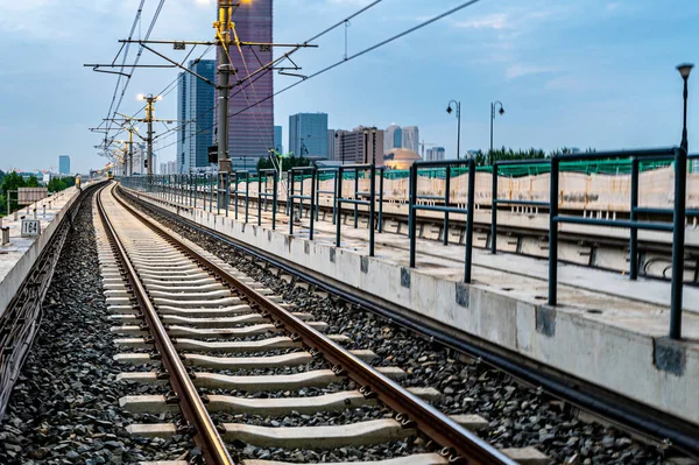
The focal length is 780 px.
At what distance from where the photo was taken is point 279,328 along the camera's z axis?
8562mm

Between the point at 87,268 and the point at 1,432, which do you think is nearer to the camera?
the point at 1,432

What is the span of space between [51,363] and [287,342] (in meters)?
2.21

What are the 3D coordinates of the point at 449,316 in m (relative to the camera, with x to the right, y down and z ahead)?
(0.94, 0.79, 7.37)

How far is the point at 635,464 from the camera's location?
444 cm

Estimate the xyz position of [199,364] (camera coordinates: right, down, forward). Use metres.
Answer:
(-1.34, 1.18, 6.95)

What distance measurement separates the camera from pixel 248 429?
16.7 feet

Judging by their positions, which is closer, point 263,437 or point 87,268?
point 263,437

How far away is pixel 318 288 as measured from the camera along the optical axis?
434 inches

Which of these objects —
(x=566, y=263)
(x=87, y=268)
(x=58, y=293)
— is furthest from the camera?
(x=87, y=268)

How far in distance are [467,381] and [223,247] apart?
1272 centimetres

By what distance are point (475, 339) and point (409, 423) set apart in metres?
2.05

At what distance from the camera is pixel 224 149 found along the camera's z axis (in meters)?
23.4

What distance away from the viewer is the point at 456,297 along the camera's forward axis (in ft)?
23.7

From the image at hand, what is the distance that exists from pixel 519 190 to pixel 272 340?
1137cm

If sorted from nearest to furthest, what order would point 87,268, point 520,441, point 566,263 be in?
point 520,441
point 566,263
point 87,268

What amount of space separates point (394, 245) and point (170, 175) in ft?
85.8

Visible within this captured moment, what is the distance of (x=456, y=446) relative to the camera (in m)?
4.64

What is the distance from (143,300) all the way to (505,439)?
6181 mm

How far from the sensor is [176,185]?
109ft

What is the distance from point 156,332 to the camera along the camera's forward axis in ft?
26.2

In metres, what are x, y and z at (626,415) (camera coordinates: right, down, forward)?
(1.72, 1.14, 4.84)

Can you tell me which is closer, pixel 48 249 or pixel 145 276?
pixel 145 276
